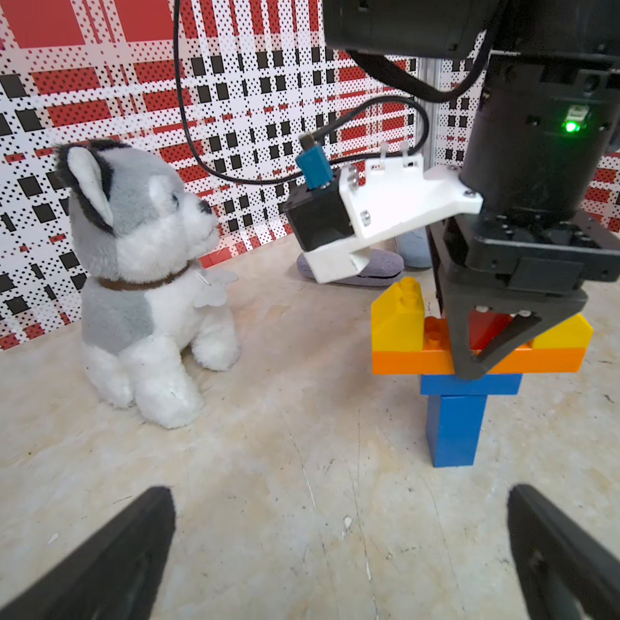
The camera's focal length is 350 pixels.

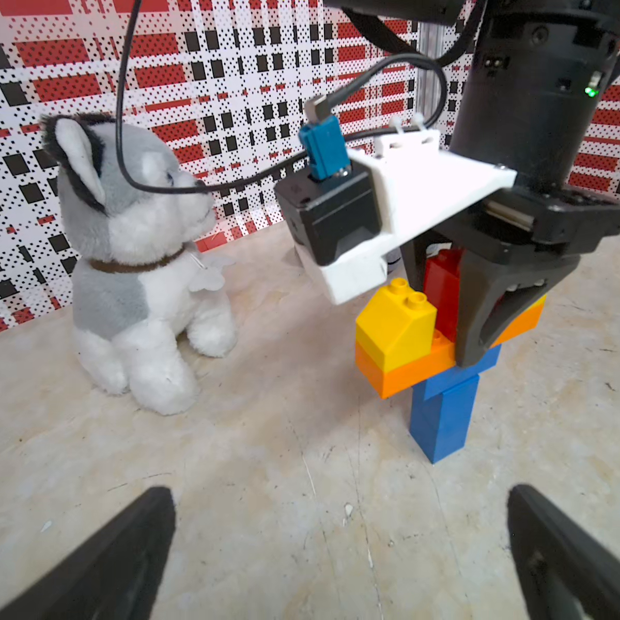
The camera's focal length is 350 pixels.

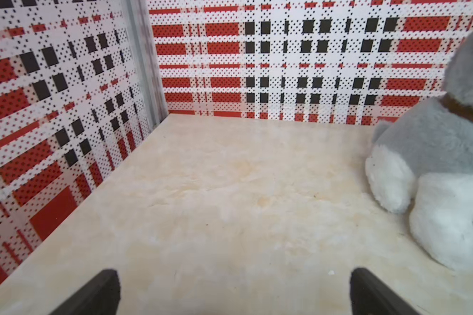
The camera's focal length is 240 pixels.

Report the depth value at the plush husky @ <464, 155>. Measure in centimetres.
Relative to the camera, the plush husky @ <464, 155> sits at a depth of 22.0 cm.
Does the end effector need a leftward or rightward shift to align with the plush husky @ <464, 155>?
The lateral correction needed for the plush husky @ <464, 155> is to the right.
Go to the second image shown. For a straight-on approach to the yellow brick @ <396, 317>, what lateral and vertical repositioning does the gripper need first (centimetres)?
The planar move that aligns the end effector with the yellow brick @ <396, 317> is 3.2 cm to the right and 0.0 cm up.
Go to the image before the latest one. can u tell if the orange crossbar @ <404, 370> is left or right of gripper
Aligning the TCP with the orange crossbar @ <404, 370> requires a shift to the right.
